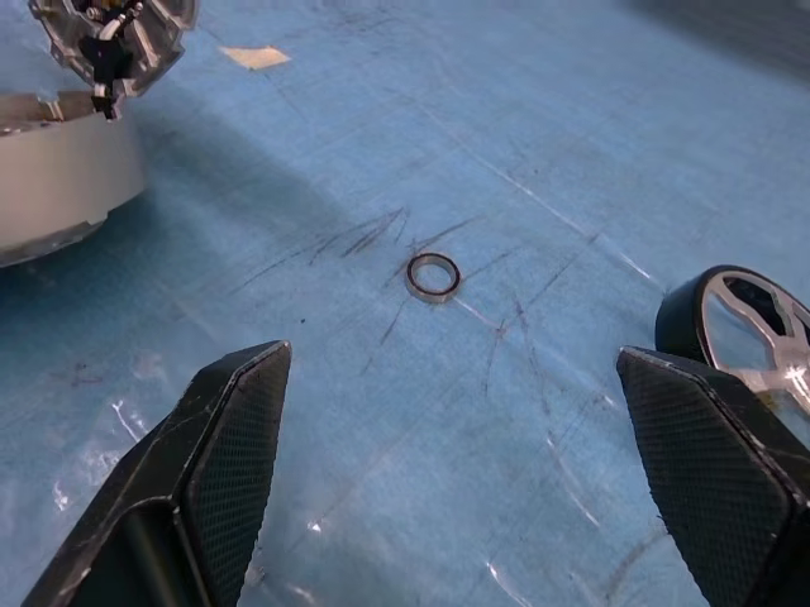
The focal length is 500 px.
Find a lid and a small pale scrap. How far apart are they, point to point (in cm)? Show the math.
Lid: at (153, 37), depth ~ 14.0 cm
Small pale scrap: at (262, 57), depth ~ 25.7 cm
Offset in the image plane ~ 5.3 cm
Depth offset = 25.7 - 14.0 = 11.7 cm
Total distance = sqrt(offset in the image plane**2 + depth offset**2) = sqrt(5.3**2 + 11.7**2) = 12.8 cm
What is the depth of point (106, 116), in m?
0.143
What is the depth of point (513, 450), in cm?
14.9
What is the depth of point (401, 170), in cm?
21.9
